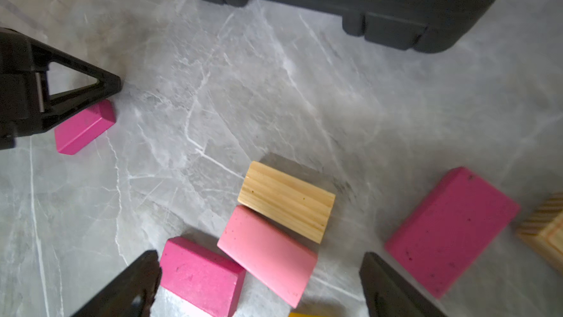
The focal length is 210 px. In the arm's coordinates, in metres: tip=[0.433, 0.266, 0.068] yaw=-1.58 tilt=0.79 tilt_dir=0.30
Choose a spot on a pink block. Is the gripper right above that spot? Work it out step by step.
Pink block: pixel (267, 255)
Where the gripper would land: (281, 247)
Offset right in the picture ≈ -0.010 m
Offset up in the picture ≈ -0.004 m
Picture right, in the arm's axes = (cos(yaw), sin(yaw)) = (cos(-1.58), sin(-1.58)) = (-0.009, -1.000)
Picture up, in the arm's axes = (-sin(yaw), cos(yaw)) = (1.000, -0.009)
Move = offset right × picture right + offset up × picture up = -0.010 × (-0.009, -1.000) + (-0.004) × (1.000, -0.009) = (-0.004, 0.010) m
Target = tip + move = (0.433, 0.266) + (-0.004, 0.010) = (0.429, 0.276) m
Length of the move = √((-0.004)² + 0.010²) = 0.011 m
Lined up (within 0.02 m)? 0.011 < 0.02, so yes
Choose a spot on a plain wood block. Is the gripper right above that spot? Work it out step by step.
Plain wood block: pixel (287, 200)
Where the gripper would land: (281, 247)
Offset right in the picture ≈ 0.004 m
Offset up in the picture ≈ 0.027 m
Picture right, in the arm's axes = (cos(yaw), sin(yaw)) = (cos(-1.58), sin(-1.58)) = (-0.009, -1.000)
Picture up, in the arm's axes = (-sin(yaw), cos(yaw)) = (1.000, -0.009)
Move = offset right × picture right + offset up × picture up = 0.004 × (-0.009, -1.000) + 0.027 × (1.000, -0.009) = (0.027, -0.004) m
Target = tip + move = (0.433, 0.266) + (0.027, -0.004) = (0.460, 0.262) m
Length of the move = √(0.027² + (-0.004)²) = 0.027 m
Lined up (within 0.02 m)? 0.027 ≥ 0.02, so no
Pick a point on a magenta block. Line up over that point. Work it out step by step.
Magenta block: pixel (201, 278)
Where the gripper would land: (281, 247)
Offset right in the picture ≈ -0.057 m
Offset up in the picture ≈ -0.021 m
Picture right, in the arm's axes = (cos(yaw), sin(yaw)) = (cos(-1.58), sin(-1.58)) = (-0.009, -1.000)
Picture up, in the arm's axes = (-sin(yaw), cos(yaw)) = (1.000, -0.009)
Move = offset right × picture right + offset up × picture up = -0.057 × (-0.009, -1.000) + (-0.021) × (1.000, -0.009) = (-0.020, 0.057) m
Target = tip + move = (0.433, 0.266) + (-0.020, 0.057) = (0.413, 0.323) m
Length of the move = √((-0.020)² + 0.057²) = 0.060 m
Already lined up (within 0.02 m)? 0.060 ≥ 0.02, so no
